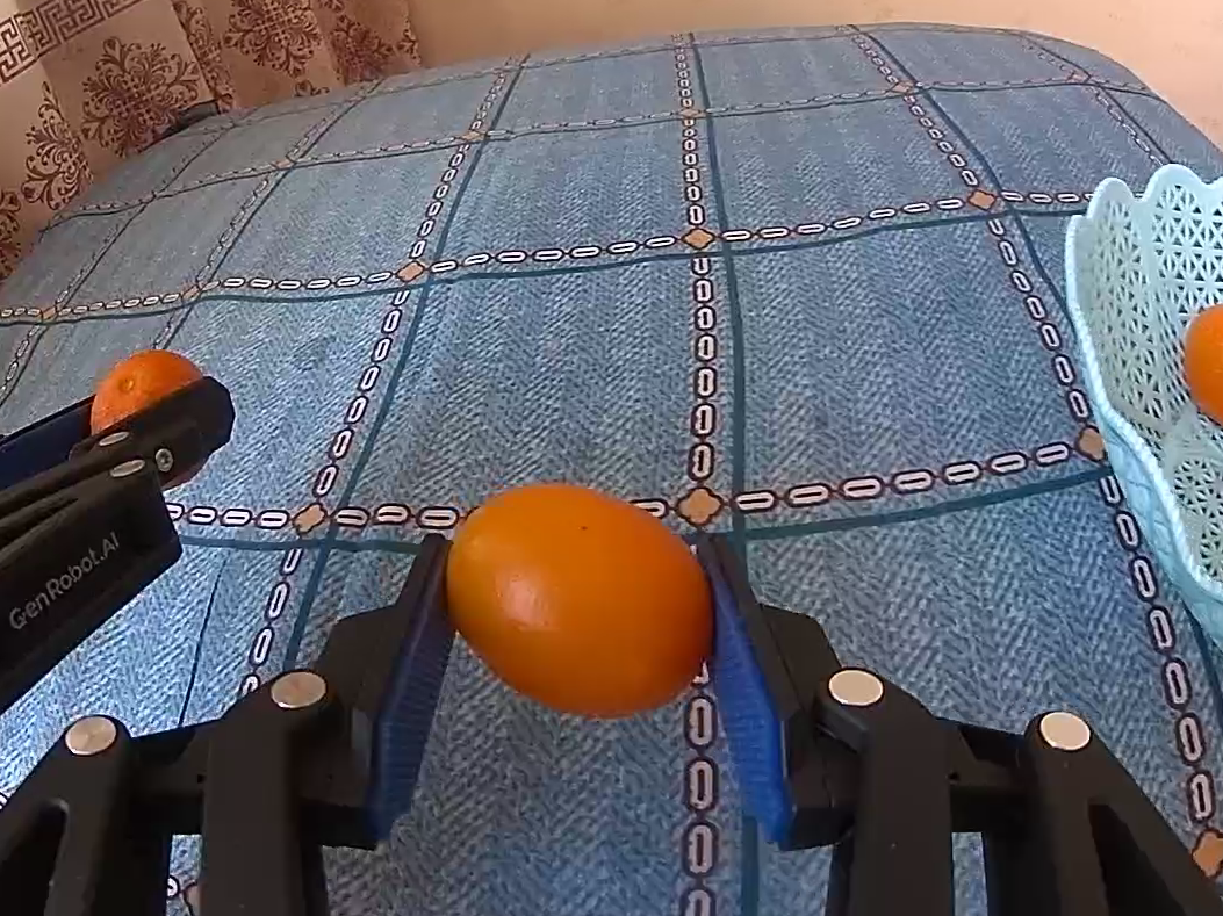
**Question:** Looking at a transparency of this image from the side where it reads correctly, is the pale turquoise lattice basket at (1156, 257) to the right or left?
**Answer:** right

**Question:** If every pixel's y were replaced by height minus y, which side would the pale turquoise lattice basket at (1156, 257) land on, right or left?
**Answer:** right

